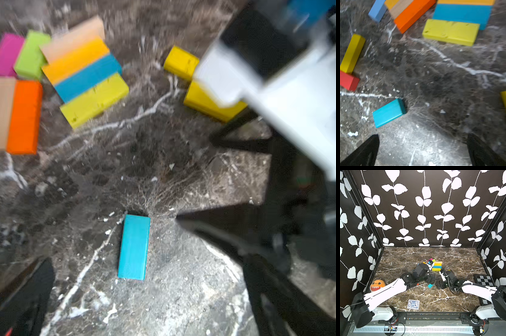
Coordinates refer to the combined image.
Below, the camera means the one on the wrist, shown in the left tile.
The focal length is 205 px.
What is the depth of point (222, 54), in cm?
9.7
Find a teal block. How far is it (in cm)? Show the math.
Pixel: (133, 245)
Edges: (120, 243), (148, 246)
Apparent span = √((148 − 120)² + (246 − 243)²) = 28 px
Real span ≈ 3.1 cm
Depth = focal length × real span / apparent span = 205 × 3.1 / 28 = 22.7 cm
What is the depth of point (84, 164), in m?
0.26
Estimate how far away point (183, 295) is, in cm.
23.0
